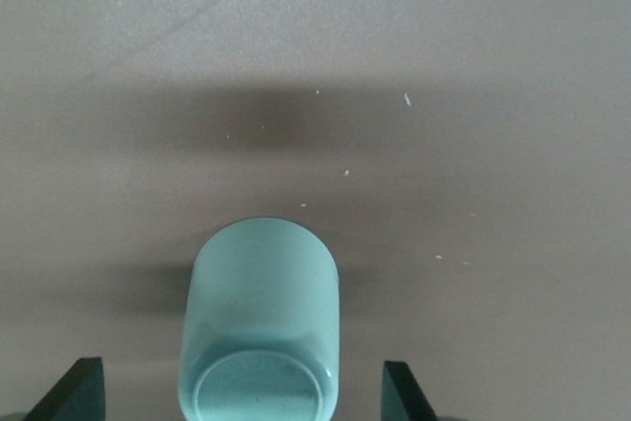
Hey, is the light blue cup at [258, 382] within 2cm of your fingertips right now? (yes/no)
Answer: Yes
